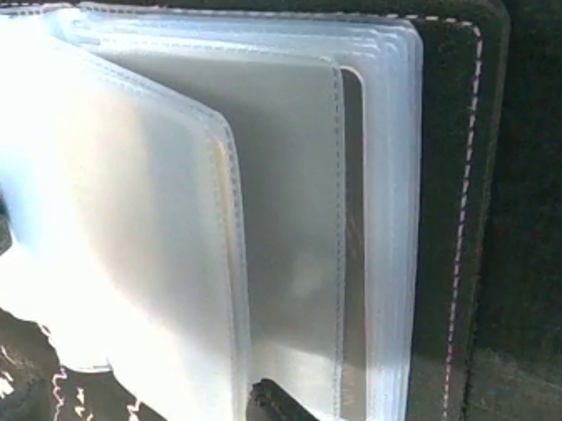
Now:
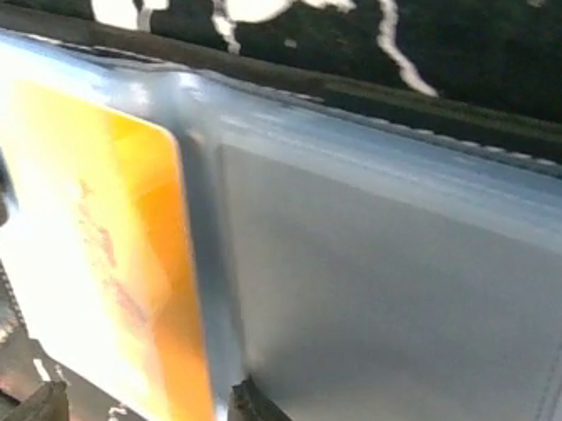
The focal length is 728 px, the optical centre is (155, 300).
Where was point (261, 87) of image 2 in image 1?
[124, 6]
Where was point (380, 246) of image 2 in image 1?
[226, 108]
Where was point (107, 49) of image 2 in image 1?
[9, 4]
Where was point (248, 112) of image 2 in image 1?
[118, 24]
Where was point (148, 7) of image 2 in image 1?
out of view
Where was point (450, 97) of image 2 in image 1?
out of view
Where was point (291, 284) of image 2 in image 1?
[172, 168]
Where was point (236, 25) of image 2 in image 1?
out of view
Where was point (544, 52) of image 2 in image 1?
out of view
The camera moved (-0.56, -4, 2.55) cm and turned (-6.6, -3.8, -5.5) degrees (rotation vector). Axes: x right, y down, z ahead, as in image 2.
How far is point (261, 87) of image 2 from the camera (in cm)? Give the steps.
Match in image 1: (124, 6)
Lens distortion: small
Without the rotation = (124, 6) rotated by (6.6, 3.8, 5.5) degrees = (206, -96)
Parallax in y = -96 - 87 = -183 px
Pixels from centre = -96 - 300 = -396 px
Depth = (focal length * move down - pixels from centre * move ahead) / parallax = (728 * (-4) - (-396) * 2.55) / (-183) = (-2912 - (-1009.8)) / (-183) = -1902.2 / (-183) = 10.4 cm
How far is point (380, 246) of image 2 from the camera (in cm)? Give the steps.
Match in image 1: (226, 108)
Lens distortion: small
Without the rotation = (226, 108) rotated by (6.6, 3.8, 5.5) degrees = (302, 23)
Parallax in y = 23 - 246 = -223 px
Pixels from centre = 23 - 300 = -277 px
Depth = (focal length * move down - pixels from centre * move ahead) / parallax = (728 * (-4) - (-277) * 2.55) / (-223) = (-2912 - (-706.35)) / (-223) = -2205.65 / (-223) = 9.9 cm
